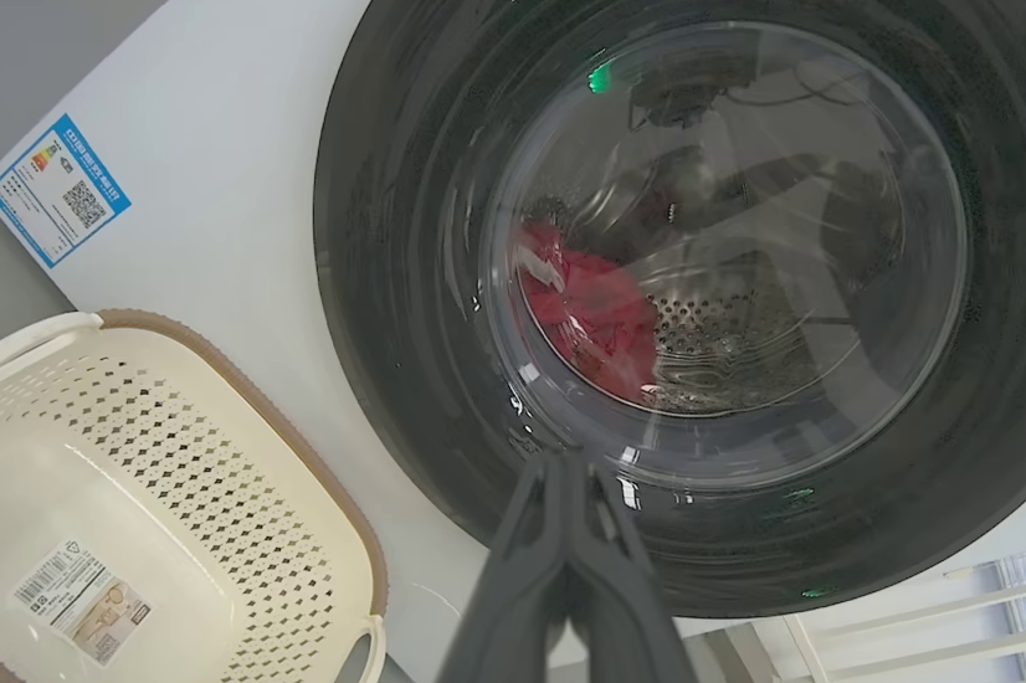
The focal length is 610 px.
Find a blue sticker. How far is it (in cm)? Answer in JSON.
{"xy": [56, 194], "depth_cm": 39.5}
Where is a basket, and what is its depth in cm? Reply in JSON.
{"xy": [106, 569], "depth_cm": 40.9}
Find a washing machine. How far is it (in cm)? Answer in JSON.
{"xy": [817, 215], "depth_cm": 37.1}
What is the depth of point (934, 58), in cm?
28.6
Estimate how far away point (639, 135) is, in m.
0.367
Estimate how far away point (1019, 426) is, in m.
0.343
